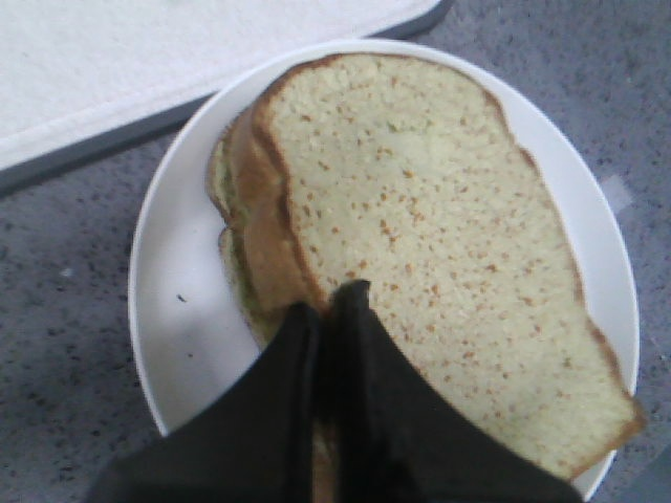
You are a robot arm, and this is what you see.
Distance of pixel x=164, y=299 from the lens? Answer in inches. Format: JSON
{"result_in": 6.1}

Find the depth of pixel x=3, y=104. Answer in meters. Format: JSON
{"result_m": 0.159}

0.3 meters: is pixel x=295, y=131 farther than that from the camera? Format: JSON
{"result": false}

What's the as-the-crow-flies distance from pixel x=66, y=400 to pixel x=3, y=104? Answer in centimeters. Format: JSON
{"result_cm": 9.2}

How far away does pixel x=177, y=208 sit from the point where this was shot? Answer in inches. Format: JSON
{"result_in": 6.3}

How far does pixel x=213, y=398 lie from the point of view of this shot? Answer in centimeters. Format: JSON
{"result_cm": 15.9}

